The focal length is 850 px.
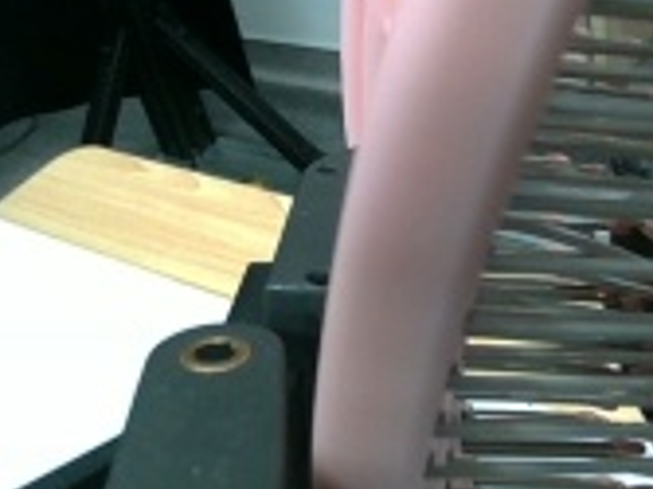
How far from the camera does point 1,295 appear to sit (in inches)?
19.10

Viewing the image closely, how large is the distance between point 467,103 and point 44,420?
0.40 metres

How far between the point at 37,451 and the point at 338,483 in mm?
361

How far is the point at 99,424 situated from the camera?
39.9 centimetres

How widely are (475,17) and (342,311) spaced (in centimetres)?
2.2

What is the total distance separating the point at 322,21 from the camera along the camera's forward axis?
1.66m

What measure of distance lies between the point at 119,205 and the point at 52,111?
115.8cm

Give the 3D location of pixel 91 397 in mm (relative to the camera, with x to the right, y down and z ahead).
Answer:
(-106, 69, 414)

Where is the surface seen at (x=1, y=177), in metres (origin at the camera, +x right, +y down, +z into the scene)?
(-0.584, -0.126, 1.621)

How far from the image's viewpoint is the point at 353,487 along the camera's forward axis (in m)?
0.07

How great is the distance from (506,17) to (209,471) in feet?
0.12

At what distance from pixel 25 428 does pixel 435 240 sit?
392 millimetres

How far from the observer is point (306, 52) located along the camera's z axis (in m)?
1.74

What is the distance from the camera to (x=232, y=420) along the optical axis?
0.07m

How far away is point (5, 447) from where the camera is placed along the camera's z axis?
40.3 centimetres

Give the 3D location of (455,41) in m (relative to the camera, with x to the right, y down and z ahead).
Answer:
(0.007, -0.011, 0.046)

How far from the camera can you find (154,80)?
5.210 ft

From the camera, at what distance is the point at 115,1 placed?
1488mm
